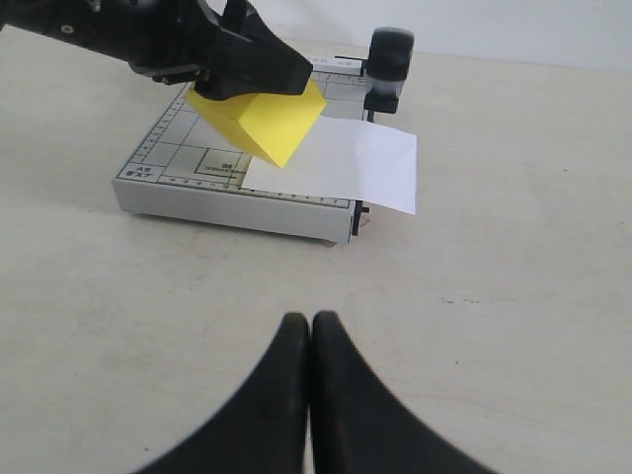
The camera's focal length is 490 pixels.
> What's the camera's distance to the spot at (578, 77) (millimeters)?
581
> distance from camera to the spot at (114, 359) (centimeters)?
29.3
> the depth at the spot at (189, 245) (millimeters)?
362
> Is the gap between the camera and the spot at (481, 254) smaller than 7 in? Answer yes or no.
No.
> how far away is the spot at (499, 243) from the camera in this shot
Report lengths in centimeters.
37.4
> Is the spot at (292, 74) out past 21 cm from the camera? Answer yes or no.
Yes.
